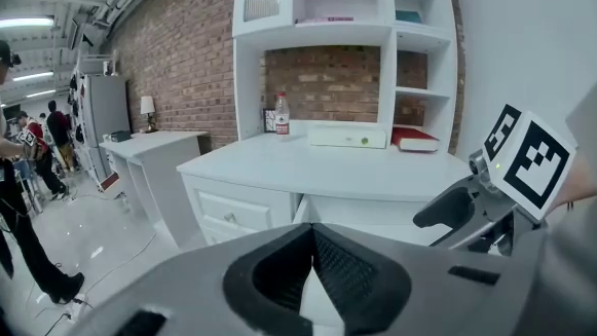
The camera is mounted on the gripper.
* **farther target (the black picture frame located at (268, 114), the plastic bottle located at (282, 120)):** the black picture frame
